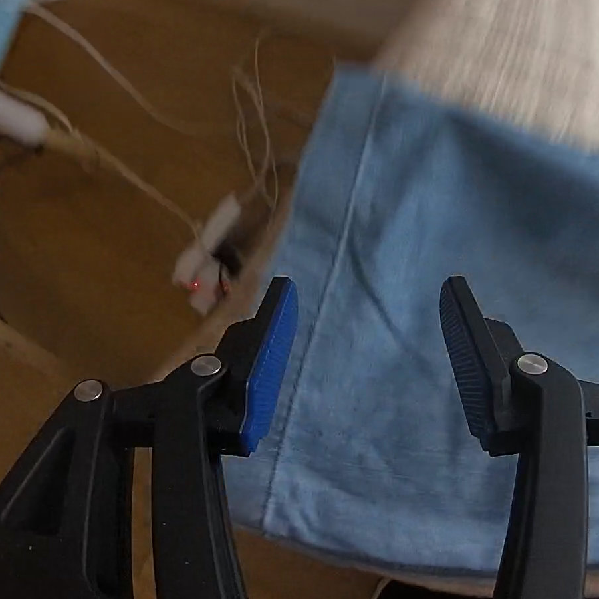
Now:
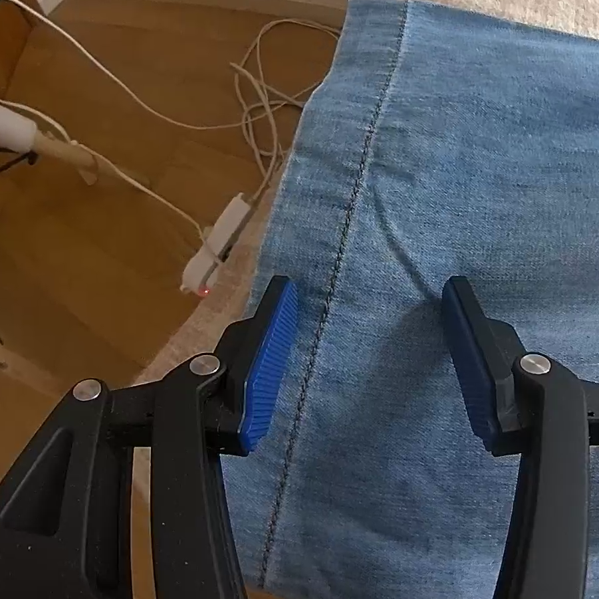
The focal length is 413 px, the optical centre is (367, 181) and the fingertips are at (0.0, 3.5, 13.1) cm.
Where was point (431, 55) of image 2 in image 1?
[399, 133]
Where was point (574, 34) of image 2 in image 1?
[534, 113]
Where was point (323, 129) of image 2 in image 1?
[316, 193]
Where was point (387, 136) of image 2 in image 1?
[363, 201]
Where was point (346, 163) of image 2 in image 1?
[332, 221]
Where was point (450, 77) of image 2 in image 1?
[415, 153]
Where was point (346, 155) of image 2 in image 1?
[332, 214]
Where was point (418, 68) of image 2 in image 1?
[388, 143]
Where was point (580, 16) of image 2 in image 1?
[545, 88]
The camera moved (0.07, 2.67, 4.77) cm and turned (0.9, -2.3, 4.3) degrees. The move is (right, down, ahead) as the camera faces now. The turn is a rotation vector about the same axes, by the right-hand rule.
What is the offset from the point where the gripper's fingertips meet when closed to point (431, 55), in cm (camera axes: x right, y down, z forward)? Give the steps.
Same point in image 1: (399, 133)
Lens distortion: small
With the camera's turn undone = (399, 133) rotated by (-0.9, 2.3, -4.3) degrees = (412, 137)
Disparity in y = 137 − 55 = 82 px
Pixels from centre = 137 − 181 = -44 px
Depth = (focal length × move down − pixels from centre × move ahead) ÷ disparity = (413 × 2.67 − (-44) × 4.77) ÷ 82 = (1102.71 − (-209.88)) ÷ 82 = 1312.59 ÷ 82 = 16.0 cm
Right of the camera ≈ 2.6 cm
Down from the camera ≈ -5.1 cm
From the fingertips = (right, down, depth) − fingertips = (2.6, -5.1, 16.0) − (0.0, 3.5, 13.1) = (2.6, -8.6, 2.9) cm
Between the fingers? no
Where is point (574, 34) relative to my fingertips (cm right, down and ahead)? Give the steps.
Same point in image 1: (534, 113)
Lens distortion: too large to triangulate
Depth ≈ 18.6 cm
Right of the camera ≈ 10.8 cm
Down from the camera ≈ -7.7 cm
From the fingertips = (right, down, depth) − fingertips = (10.8, -7.7, 18.6) − (0.0, 3.5, 13.1) = (10.8, -11.2, 5.5) cm
Between the fingers? no
